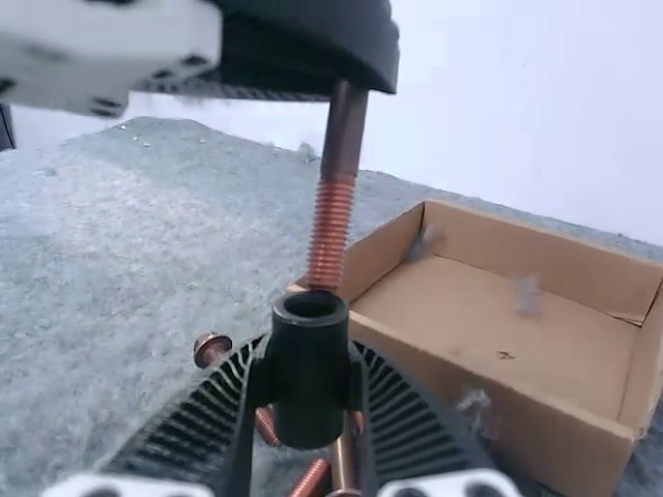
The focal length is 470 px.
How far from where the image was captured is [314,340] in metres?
0.111

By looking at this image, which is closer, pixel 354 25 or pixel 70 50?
pixel 70 50

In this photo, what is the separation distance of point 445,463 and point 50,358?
0.777 feet

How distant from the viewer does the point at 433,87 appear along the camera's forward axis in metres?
0.430

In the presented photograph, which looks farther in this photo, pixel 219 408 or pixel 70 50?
pixel 219 408

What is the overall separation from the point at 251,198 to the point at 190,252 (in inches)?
4.19

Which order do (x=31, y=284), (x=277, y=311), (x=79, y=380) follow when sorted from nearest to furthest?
(x=277, y=311) → (x=79, y=380) → (x=31, y=284)

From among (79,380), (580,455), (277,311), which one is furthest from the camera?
(79,380)

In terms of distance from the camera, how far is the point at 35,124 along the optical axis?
2.859 ft

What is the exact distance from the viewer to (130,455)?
3.17 inches

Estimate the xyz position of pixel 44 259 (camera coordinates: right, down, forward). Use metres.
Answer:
(-0.212, 0.007, 0.333)

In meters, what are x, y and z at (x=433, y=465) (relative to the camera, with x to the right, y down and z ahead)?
(0.016, 0.037, 0.080)

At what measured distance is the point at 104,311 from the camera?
0.281 metres

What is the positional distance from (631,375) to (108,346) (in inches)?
10.77

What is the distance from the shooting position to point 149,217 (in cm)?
39.6

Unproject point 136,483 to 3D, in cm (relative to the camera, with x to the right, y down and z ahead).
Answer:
(-3.2, 3.6, 7.3)

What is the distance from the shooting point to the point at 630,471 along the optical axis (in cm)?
18.9

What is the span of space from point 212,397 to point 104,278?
0.251 metres

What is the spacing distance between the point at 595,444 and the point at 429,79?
0.347 metres

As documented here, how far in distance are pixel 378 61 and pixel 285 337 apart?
0.218 feet

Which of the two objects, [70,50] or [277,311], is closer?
[70,50]

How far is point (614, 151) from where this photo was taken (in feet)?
1.191

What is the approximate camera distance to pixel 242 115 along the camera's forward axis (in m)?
0.592
